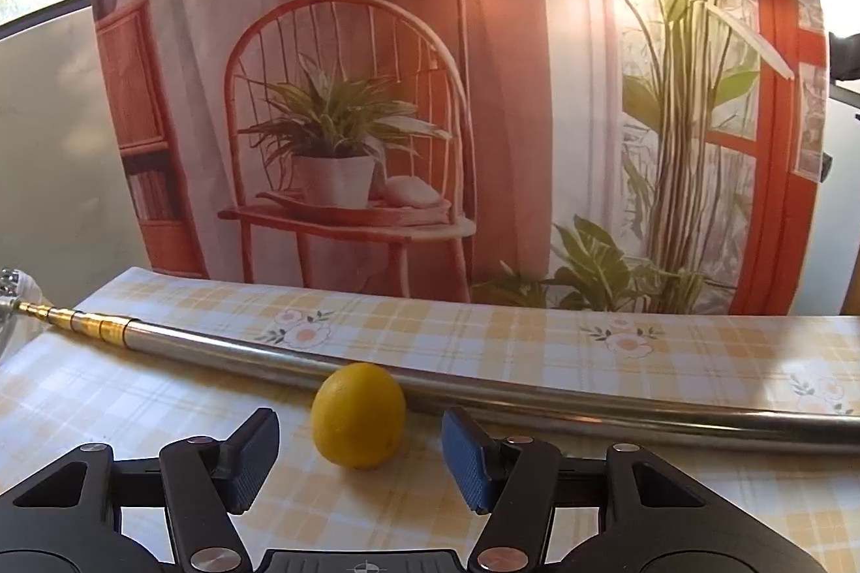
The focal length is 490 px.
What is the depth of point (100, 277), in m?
1.22
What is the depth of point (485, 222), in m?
0.68
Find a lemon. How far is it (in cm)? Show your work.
Location: (359, 407)
Edge pixels: (358, 363), (358, 468)
Apparent size = 468 - 363 = 105 px
Actual size ~ 6.0 cm
Depth = focal length * actual size / apparent size = 490 * 6.0 / 105 = 28.0 cm
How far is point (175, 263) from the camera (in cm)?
99.4
